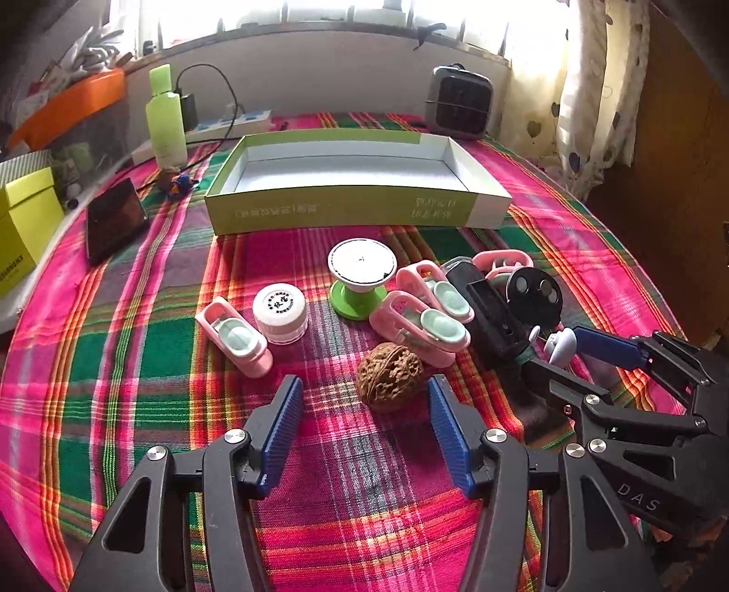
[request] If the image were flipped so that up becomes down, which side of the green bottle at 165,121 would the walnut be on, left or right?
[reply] right
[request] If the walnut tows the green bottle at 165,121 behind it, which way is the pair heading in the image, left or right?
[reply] right
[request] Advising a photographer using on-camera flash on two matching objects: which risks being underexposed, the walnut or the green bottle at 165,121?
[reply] the green bottle
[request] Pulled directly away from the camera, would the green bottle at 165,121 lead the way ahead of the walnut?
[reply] yes
